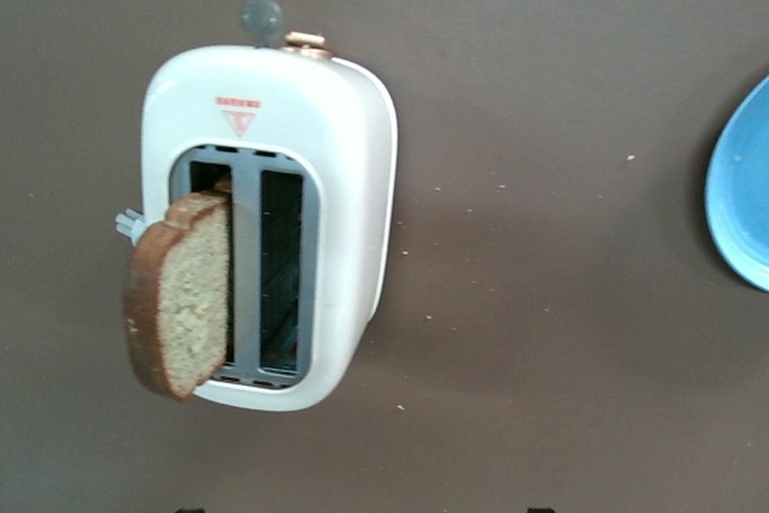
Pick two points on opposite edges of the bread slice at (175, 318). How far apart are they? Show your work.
Real size ~ 10.7 cm
Edges: (174, 397), (179, 200)
Size in pixels = sqrt((179 - 174)**2 + (397 - 200)**2) = 197 px
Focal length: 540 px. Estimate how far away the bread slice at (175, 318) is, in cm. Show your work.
Depth = focal length * real size / size in pixels = 540 * 10.7 / 197 = 29.3 cm
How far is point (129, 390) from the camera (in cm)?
56.2
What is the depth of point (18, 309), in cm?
53.5
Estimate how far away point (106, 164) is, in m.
0.470
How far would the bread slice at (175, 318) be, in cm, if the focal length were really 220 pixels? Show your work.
Depth = focal length * real size / size in pixels = 220 * 10.7 / 197 = 11.9 cm
